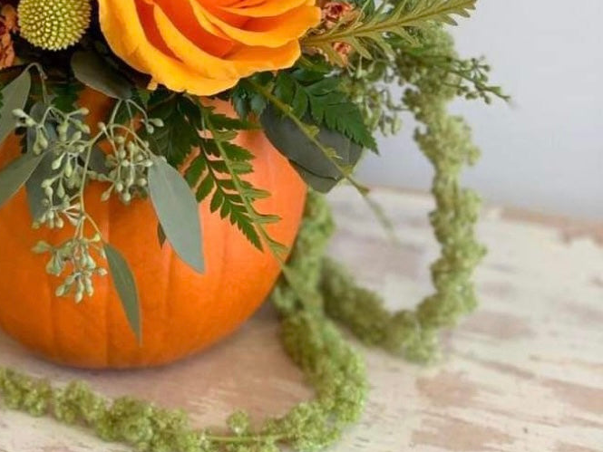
How far away does the green amaranthus strand on table sit from the point where this was shot (inches)? Number only. -> 24.5
What's the depth to the orange pumpkin (inches)? Number only. -> 21.9
Find the distance between the spot at [321, 332] and the camera. Answer in inches. Number only. -> 24.4
In terms of depth, which comes first from the camera: the spot at [549, 338] or the spot at [41, 73]? -> spot at [41, 73]
Would the silvery foliage sprig at pixel [75, 176] be more than 9 in from the camera in this shot? Return a boolean. -> true
What is the Euclidean distance between the orange pumpkin at pixel [152, 265] and the spot at [321, 332] (inches)? Number only. -> 4.0
